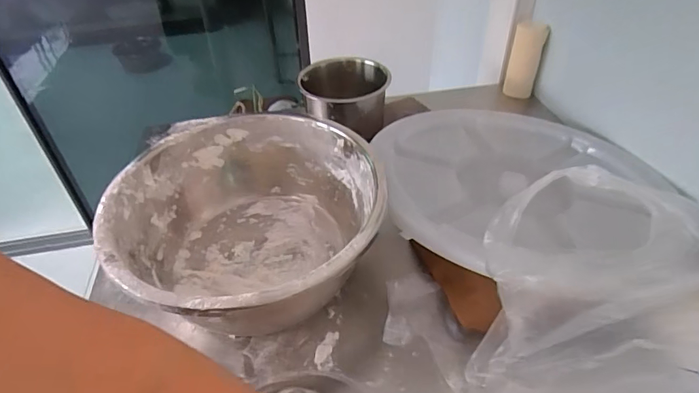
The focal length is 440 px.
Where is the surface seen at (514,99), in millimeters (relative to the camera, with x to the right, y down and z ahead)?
(332, -196, 879)

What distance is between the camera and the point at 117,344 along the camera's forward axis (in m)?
0.261

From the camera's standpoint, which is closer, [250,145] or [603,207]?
[603,207]

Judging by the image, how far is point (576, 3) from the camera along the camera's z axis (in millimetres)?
774

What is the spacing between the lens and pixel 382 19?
1.441m

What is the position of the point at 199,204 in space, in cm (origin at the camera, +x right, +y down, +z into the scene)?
(-21.9, 1.1, 63.2)

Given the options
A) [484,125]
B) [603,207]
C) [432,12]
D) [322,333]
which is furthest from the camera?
[432,12]

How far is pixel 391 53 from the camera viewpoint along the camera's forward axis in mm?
1560

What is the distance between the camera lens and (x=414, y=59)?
1.557 metres

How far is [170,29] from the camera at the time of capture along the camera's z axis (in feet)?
8.422

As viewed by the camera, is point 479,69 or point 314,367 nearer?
point 314,367

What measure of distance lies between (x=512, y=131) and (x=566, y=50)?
0.236 m

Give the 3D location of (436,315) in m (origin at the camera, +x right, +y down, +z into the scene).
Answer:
(0.101, 0.138, 0.519)

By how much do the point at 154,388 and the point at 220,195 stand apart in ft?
1.332

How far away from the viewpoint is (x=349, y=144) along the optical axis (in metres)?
0.580

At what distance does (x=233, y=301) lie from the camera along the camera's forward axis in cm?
39.7

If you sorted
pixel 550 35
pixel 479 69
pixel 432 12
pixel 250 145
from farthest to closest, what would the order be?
pixel 479 69 > pixel 432 12 > pixel 550 35 > pixel 250 145

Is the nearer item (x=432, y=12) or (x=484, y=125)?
(x=484, y=125)

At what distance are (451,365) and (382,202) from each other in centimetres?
19.0

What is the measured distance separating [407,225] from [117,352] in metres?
0.323

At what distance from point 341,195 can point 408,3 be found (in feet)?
3.196

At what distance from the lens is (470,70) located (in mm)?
1549

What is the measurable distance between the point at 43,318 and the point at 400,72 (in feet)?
5.006
